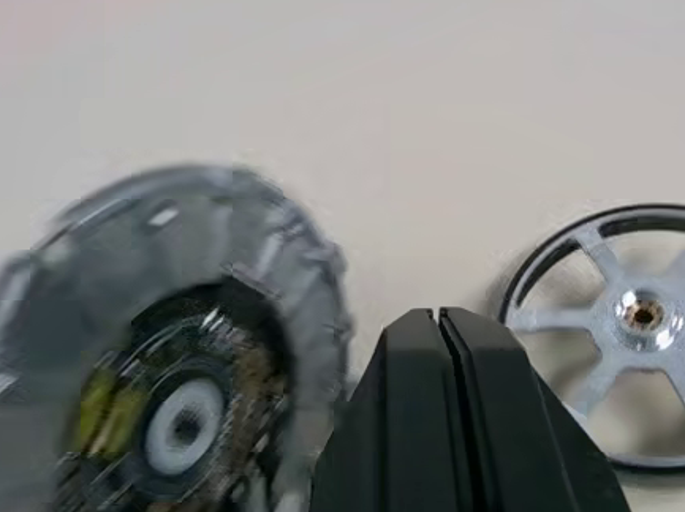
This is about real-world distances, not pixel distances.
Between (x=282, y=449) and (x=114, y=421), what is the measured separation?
0.142ft

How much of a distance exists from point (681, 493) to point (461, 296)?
0.280 ft

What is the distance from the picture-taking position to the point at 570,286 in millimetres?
199

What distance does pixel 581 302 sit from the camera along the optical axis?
196mm

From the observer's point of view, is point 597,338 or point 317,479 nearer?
point 317,479

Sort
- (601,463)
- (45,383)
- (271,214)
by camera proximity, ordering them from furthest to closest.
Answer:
(271,214) > (45,383) > (601,463)

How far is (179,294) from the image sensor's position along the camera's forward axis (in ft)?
0.348

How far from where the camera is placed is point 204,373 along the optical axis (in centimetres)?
11.6

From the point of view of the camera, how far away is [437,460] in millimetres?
61

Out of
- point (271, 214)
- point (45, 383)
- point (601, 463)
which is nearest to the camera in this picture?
point (601, 463)

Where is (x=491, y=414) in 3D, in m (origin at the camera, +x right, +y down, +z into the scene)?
(0.016, 0.017, 0.064)

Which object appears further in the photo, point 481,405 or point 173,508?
point 173,508

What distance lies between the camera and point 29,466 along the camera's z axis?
8.6 cm

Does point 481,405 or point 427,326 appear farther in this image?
point 427,326

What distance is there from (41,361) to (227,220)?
0.124 ft

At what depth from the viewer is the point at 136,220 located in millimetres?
93

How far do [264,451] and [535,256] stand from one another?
0.104m

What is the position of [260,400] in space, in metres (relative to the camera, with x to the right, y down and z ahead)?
(-0.017, 0.029, 0.128)

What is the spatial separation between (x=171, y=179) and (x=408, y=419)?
56 mm

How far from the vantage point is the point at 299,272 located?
13.0 centimetres

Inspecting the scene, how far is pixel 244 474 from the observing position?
12.6 centimetres

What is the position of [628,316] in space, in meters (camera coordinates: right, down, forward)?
(0.076, 0.016, 0.162)
